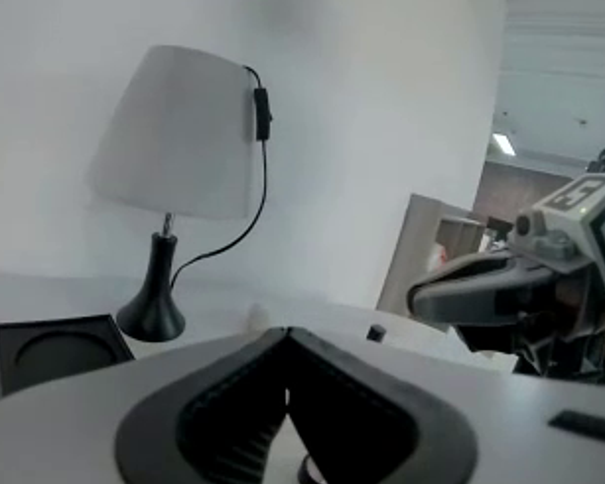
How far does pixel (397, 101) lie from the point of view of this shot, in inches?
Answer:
33.4 in
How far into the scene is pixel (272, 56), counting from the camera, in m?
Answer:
0.514 m
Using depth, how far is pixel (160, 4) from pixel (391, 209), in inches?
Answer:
35.5 in
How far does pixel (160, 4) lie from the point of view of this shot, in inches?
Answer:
13.6 in
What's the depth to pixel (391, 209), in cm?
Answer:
102.2 cm
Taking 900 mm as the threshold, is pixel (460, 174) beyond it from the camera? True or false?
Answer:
true
